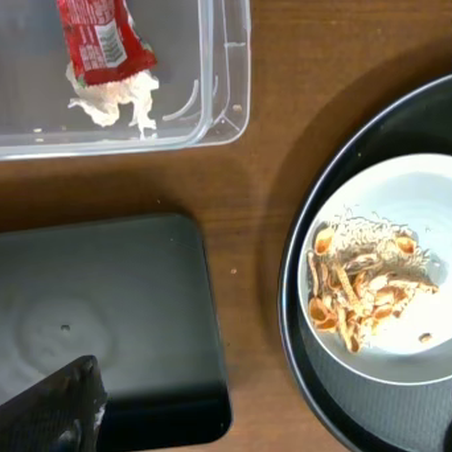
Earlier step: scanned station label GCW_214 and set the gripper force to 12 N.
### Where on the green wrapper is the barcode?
The wrapper with the barcode is red, not green, and the barcode is near its lower end.

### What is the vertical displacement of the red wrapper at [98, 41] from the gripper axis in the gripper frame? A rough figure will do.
0.06 m up

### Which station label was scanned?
GCW_214

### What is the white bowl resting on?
The white bowl is on a round black tray.

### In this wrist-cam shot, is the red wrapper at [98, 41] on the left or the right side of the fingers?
left

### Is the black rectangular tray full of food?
No, the black rectangular tray has no food in it.

